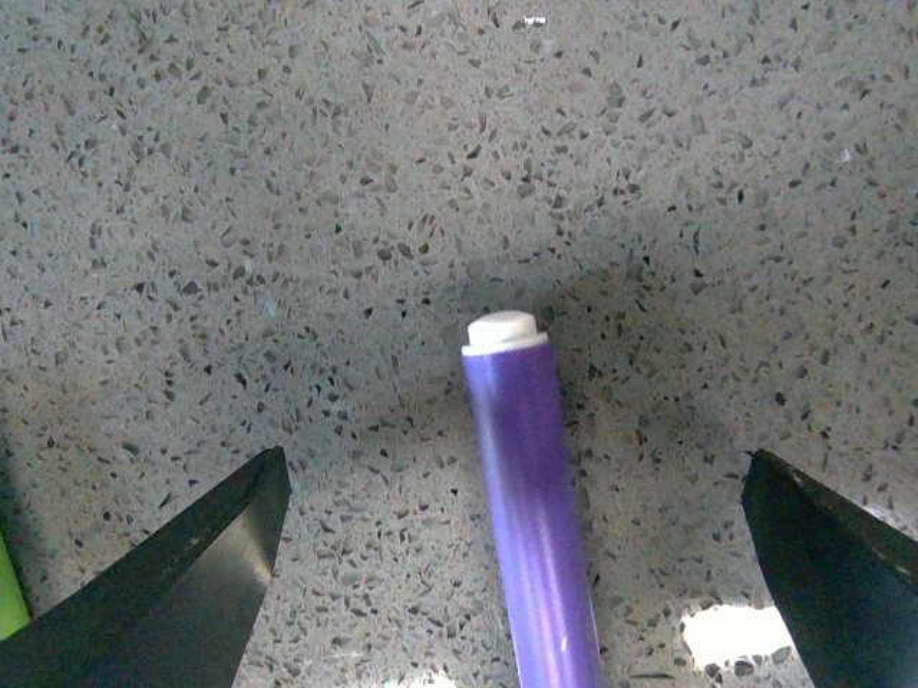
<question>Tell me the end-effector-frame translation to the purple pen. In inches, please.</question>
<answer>0.1 in to the right, then 0.1 in down, then 0.2 in back.</answer>
